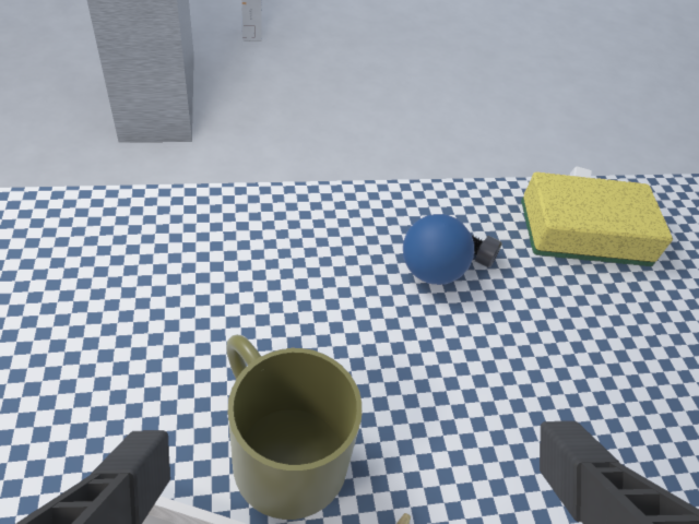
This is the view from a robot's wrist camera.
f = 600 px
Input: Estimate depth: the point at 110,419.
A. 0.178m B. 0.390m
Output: B
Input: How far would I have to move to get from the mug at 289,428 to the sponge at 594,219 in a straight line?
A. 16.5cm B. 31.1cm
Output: B
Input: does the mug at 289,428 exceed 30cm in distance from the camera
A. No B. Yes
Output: B
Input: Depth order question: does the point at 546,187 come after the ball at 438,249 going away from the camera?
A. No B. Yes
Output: B
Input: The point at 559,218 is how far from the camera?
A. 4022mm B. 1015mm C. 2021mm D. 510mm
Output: D
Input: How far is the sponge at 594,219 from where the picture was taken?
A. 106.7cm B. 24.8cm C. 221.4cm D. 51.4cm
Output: D
